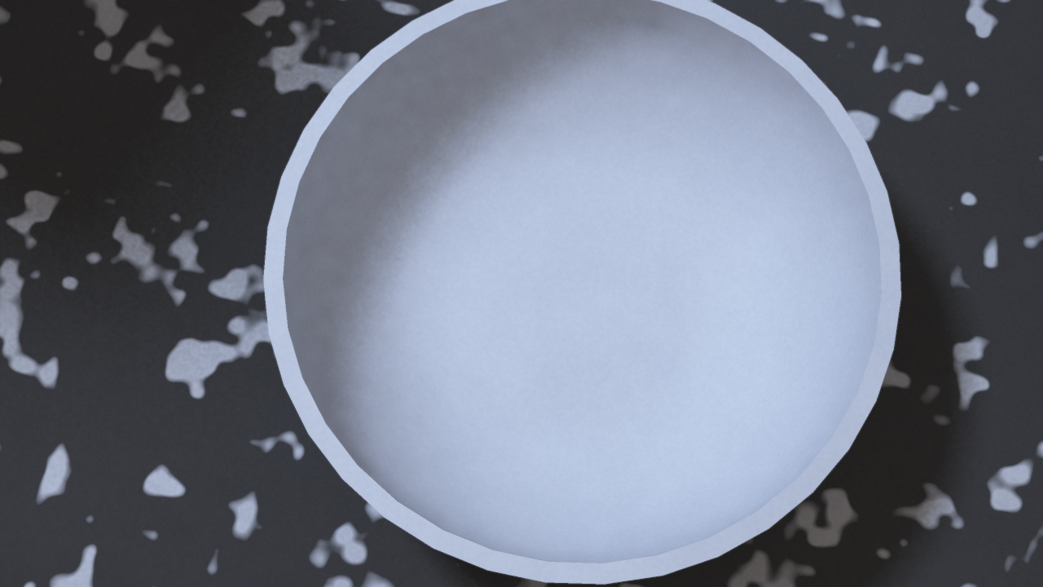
What distance is the spot at (x=111, y=363) from the camera at? Give it in inches. Roughly is fine. Just the number.
10
What distance is the bowl at pixel (x=582, y=284) from the camera at? Give it in inches. Roughly is fine. Just the number.
10
Estimate the camera's range to the spot at (x=310, y=222). Give it in inches. Roughly is fine. Just the number.
9
The spot at (x=597, y=110) is how far from the camera? Give it in inches. Roughly is fine. Just the number.
10
Compute the depth of the spot at (x=860, y=83) in camera coordinates. Give it in inches. Roughly is fine. Just the number.
11
